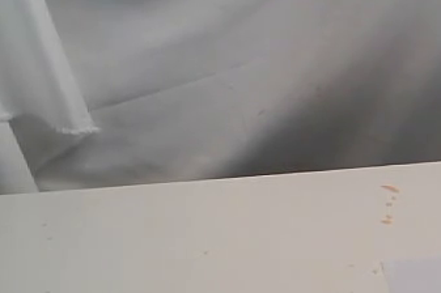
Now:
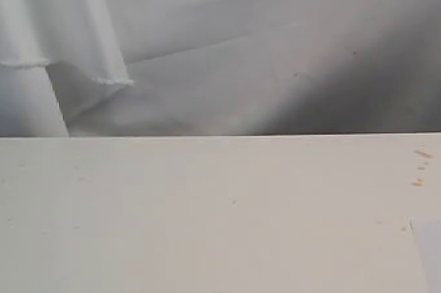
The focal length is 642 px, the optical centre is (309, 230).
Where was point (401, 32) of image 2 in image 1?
[361, 65]
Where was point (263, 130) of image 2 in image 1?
[232, 170]
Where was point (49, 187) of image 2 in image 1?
[18, 249]
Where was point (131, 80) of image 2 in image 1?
[96, 127]
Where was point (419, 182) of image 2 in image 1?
[388, 219]
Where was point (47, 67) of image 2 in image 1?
[10, 121]
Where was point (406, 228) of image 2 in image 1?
[378, 269]
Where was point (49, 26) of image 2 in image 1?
[9, 81]
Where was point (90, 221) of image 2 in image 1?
[63, 284]
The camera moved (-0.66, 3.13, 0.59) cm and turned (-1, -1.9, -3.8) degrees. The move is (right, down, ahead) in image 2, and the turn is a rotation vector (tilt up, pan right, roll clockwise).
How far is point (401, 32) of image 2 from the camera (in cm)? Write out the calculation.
Same point in image 1: (361, 65)
Lens distortion: small
Corrected for the turn = (361, 65) rotated by (1, 1.9, 3.8) degrees = (394, 57)
Parallax in y = 57 - 32 = 25 px
Pixels from centre = 57 - 230 = -173 px
Depth = (focal length * move down - pixels from centre * move ahead) / parallax = (642 * 3.13 - (-173) * 0.59) / 25 = (2009.46 - (-102.07)) / 25 = 2111.53 / 25 = 84.5 cm
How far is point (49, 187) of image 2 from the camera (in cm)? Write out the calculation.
Same point in image 1: (18, 249)
Lens distortion: small
Corrected for the turn = (18, 249) rotated by (1, 1.9, 3.8) degrees = (43, 219)
Parallax in y = 219 - 187 = 32 px
Pixels from centre = 219 - 230 = -11 px
Depth = (focal length * move down - pixels from centre * move ahead) / parallax = (642 * 3.13 - (-11) * 0.59) / 32 = (2009.46 - (-6.49)) / 32 = 2015.95 / 32 = 63.0 cm
